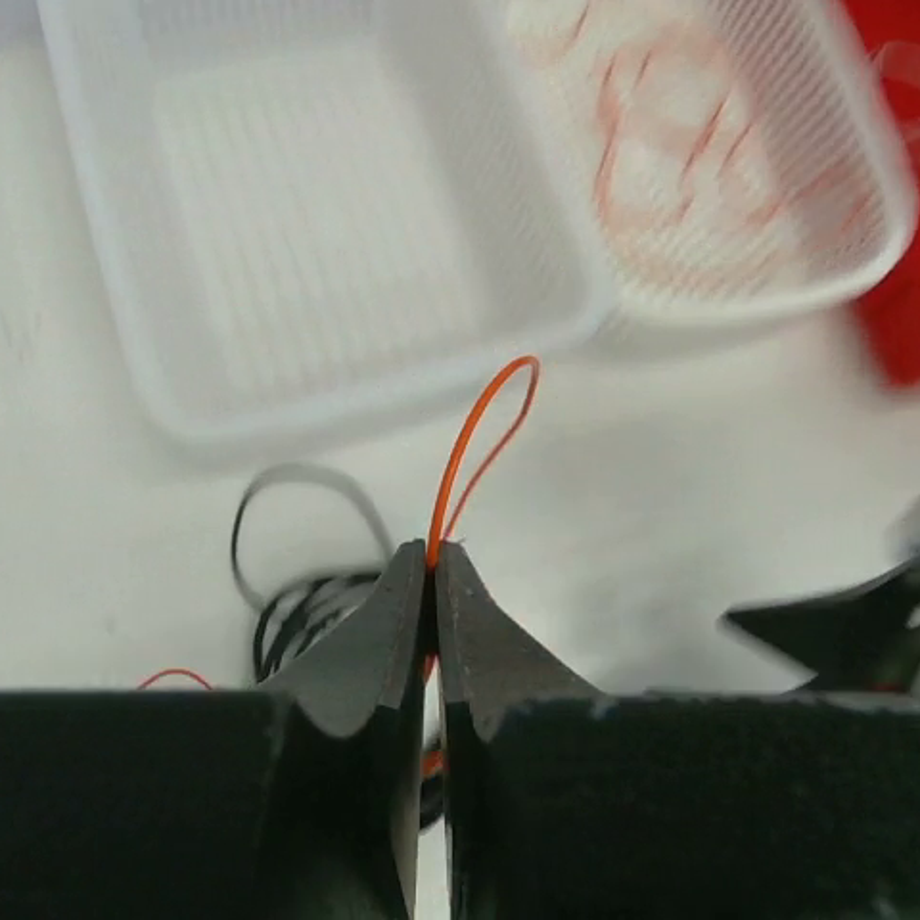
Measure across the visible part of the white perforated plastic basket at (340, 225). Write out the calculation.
Real size ≈ 26.5 cm
Opposite edges: (94, 236), (540, 131)
Apparent size = √((540 − 94)² + (236 − 131)²) = 458 px
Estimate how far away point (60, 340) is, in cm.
48.8
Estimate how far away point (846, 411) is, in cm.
53.1
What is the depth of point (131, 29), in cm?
50.3
